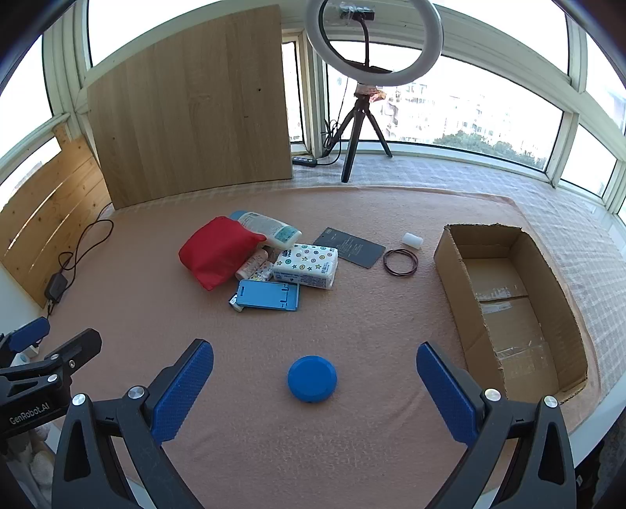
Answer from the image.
Q1. If the small white cap at (409,239)'s image x-coordinate (increasing rightward) were mistakenly reported using the white bottle at (281,235)'s, would the value be too large or too small? Return JSON.
A1. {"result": "too small"}

Q2. Sweeping the white bottle at (281,235) closer to the small white cap at (409,239): fingers go on which side of the white bottle at (281,235), right or left, in the camera view? Return JSON.
A2. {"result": "left"}

Q3. If the picture were mirrored top-to-bottom, would the white bottle at (281,235) then sit nearer the top edge than the blue round lid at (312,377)? Return JSON.
A3. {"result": "no"}

Q4. Suppose the cardboard box at (513,317) gets flicked horizontally so it crosses the whole picture before leaving. Does it go left or right? Return JSON.
A4. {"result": "left"}

